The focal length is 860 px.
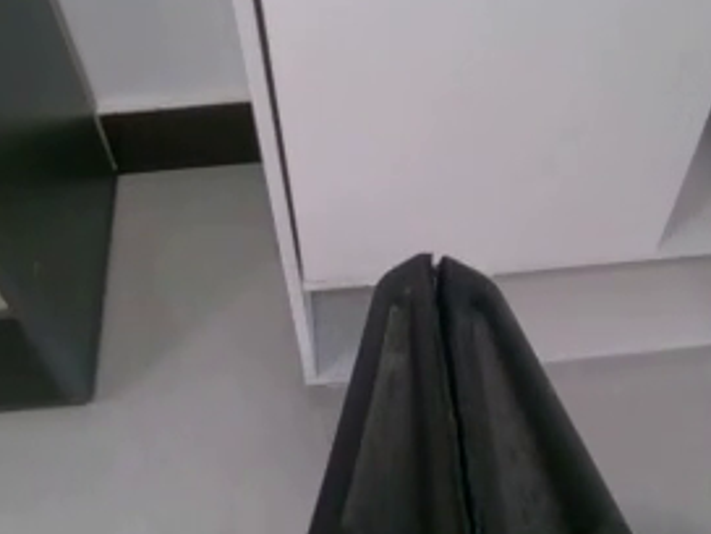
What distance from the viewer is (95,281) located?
2.320 ft

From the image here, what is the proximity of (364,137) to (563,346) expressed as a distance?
27.5 centimetres

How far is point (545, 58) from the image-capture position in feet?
1.441

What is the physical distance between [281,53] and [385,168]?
98mm

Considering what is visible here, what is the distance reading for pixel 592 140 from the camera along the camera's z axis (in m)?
0.486

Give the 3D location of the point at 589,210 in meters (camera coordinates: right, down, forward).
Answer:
(0.146, -0.034, 0.535)

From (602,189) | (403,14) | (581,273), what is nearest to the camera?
(403,14)

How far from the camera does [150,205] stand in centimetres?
78.2

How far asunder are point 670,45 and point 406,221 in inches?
6.98

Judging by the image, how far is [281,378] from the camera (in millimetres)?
672

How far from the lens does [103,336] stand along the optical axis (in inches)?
27.64

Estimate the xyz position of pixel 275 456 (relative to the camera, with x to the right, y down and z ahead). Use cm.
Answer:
(-5.9, 14.2, 63.2)

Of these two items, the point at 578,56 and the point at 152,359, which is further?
the point at 152,359

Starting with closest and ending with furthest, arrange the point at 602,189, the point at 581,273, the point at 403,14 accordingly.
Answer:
the point at 403,14, the point at 602,189, the point at 581,273

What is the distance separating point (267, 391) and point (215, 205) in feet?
0.653

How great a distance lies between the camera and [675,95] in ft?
1.526

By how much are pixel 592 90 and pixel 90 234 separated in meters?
0.429

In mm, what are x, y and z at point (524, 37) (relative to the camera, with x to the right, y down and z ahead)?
(83, -112, 428)

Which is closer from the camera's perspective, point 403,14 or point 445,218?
point 403,14

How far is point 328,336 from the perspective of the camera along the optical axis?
66.4 cm

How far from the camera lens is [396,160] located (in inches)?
19.15

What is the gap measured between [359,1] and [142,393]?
0.384m

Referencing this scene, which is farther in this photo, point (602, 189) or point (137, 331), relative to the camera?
point (137, 331)
